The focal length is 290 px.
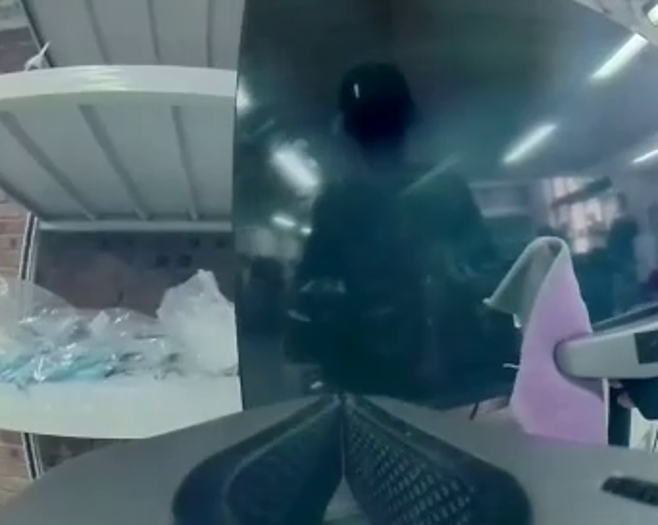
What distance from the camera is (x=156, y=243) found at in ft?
3.104

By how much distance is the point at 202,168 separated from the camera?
63.4 cm

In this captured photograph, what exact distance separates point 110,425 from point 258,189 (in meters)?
0.298

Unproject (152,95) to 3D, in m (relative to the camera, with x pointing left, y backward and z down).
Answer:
(0.265, -0.360, -0.247)

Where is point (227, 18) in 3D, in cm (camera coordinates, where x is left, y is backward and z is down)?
(29.6, -65.7, -69.6)

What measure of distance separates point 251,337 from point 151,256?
86.1 cm

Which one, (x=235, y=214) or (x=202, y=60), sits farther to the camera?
(x=202, y=60)

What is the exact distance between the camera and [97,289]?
0.854 metres

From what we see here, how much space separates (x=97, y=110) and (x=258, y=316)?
0.459 metres

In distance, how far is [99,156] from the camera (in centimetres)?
51.7

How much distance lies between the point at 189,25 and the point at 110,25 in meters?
0.238

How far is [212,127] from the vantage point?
0.490 meters

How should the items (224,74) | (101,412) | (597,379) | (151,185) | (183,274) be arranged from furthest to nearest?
(183,274) > (151,185) > (224,74) > (101,412) > (597,379)

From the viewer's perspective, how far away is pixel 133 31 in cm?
61.9

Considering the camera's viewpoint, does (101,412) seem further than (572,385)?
Yes

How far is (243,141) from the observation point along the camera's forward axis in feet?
0.967

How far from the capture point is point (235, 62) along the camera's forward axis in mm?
814

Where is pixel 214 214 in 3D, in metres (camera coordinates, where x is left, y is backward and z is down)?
(0.375, -0.909, -0.156)

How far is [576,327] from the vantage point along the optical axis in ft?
0.533

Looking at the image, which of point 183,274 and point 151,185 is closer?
point 151,185

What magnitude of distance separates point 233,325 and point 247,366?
0.174 metres

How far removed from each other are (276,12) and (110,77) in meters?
0.264

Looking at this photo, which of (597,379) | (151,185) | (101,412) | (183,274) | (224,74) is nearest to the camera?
(597,379)
